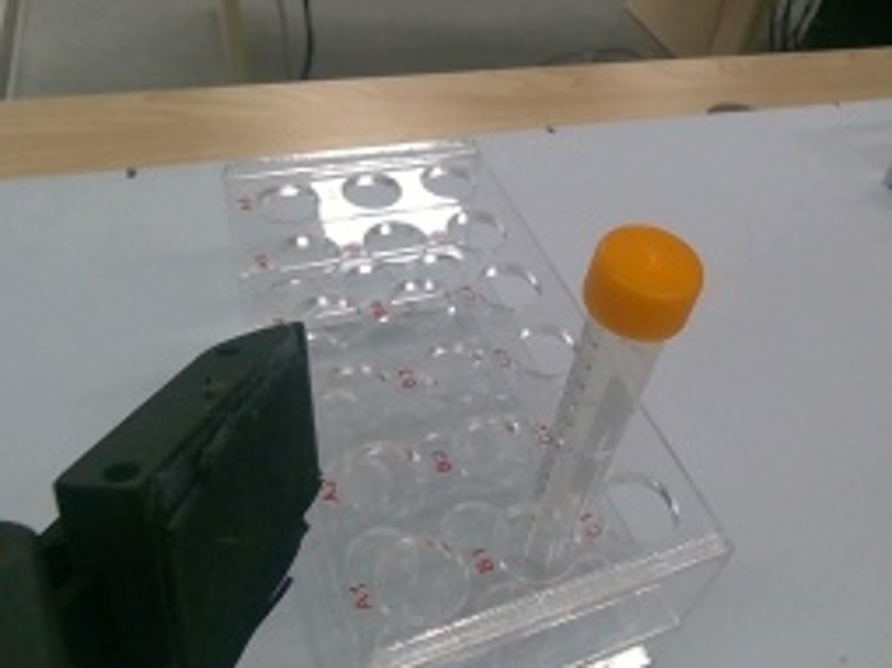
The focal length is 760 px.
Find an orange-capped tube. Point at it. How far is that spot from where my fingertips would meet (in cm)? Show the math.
Where the fingertips would meet: pixel (605, 367), depth ≈ 11.2 cm
Orange-capped tube: pixel (645, 278), depth ≈ 13.6 cm
Ahead = object depth − fingertip depth = 13.6 − 11.2 = 2.4 cm
Right of the fingertips ≈ 0.9 cm
Down from the fingertips ≈ -1.6 cm
Distance = √(ahead² + right² + down²) = √(2.4² + 0.9² + (-1.6)²) = 3.0 cm
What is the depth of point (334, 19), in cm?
191.9
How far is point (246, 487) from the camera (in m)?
0.076
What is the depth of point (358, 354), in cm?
18.2
